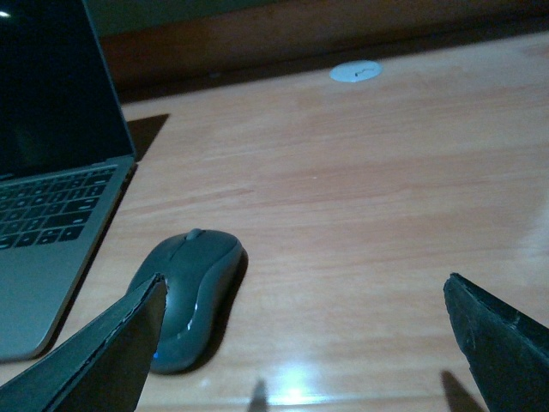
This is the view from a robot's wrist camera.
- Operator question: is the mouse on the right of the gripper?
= no
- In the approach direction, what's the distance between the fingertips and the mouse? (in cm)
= 8.2
